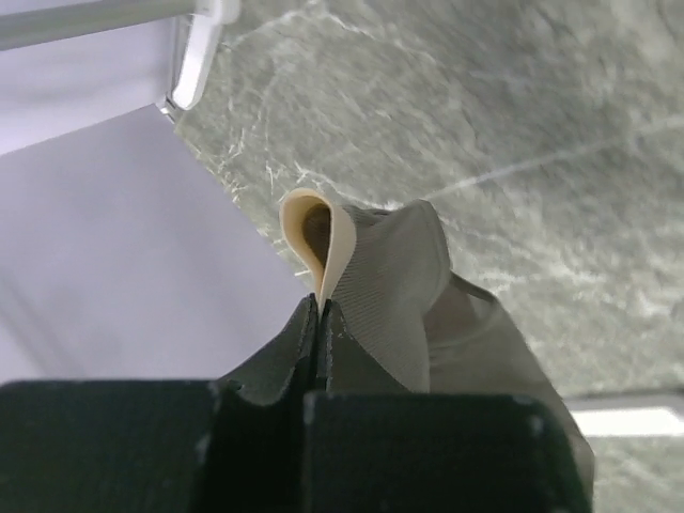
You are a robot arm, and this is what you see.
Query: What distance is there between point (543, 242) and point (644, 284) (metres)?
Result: 0.08 metres
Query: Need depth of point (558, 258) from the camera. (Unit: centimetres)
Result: 36 centimetres
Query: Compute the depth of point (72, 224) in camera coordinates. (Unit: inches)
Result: 23 inches
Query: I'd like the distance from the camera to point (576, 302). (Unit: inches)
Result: 15 inches
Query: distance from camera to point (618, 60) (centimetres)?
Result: 26 centimetres
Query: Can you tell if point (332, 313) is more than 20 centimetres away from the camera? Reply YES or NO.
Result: NO
